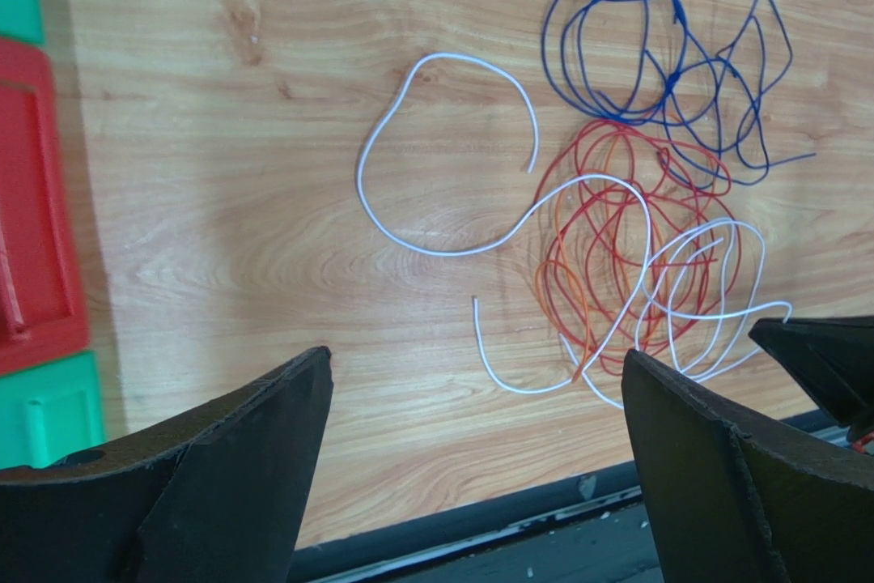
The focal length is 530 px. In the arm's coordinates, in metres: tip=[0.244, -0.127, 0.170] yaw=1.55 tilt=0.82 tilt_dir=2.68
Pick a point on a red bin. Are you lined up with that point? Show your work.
Red bin: at (9, 206)
Where the gripper would land if lowered vertically: (357, 289)
Offset right in the picture ≈ -0.138 m
Offset up in the picture ≈ 0.043 m
Picture right, in the arm's axes = (cos(yaw), sin(yaw)) = (cos(1.55), sin(1.55)) = (0.021, 1.000)
Picture up, in the arm's axes = (-sin(yaw), cos(yaw)) = (-1.000, 0.021)
Move = offset right × picture right + offset up × picture up = -0.138 × (0.021, 1.000) + 0.043 × (-1.000, 0.021) = (-0.046, -0.137) m
New position = tip + move = (0.244, -0.127) + (-0.046, -0.137) = (0.198, -0.264) m
Length of the move = √((-0.046)² + (-0.137)²) = 0.145 m
Lined up (within 0.02 m)? 0.145 ≥ 0.02, so no
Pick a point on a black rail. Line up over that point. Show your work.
Black rail: at (538, 534)
Where the gripper would land if lowered vertically: (357, 289)
Offset right in the picture ≈ 0.129 m
Offset up in the picture ≈ -0.188 m
Picture right, in the arm's axes = (cos(yaw), sin(yaw)) = (cos(1.55), sin(1.55)) = (0.021, 1.000)
Picture up, in the arm's axes = (-sin(yaw), cos(yaw)) = (-1.000, 0.021)
Move = offset right × picture right + offset up × picture up = 0.129 × (0.021, 1.000) + (-0.188) × (-1.000, 0.021) = (0.191, 0.125) m
New position = tip + move = (0.244, -0.127) + (0.191, 0.125) = (0.435, -0.002) m
Length of the move = √(0.191² + 0.125²) = 0.228 m
Lined up before the move (within 0.02 m)? 0.228 ≥ 0.02, so no
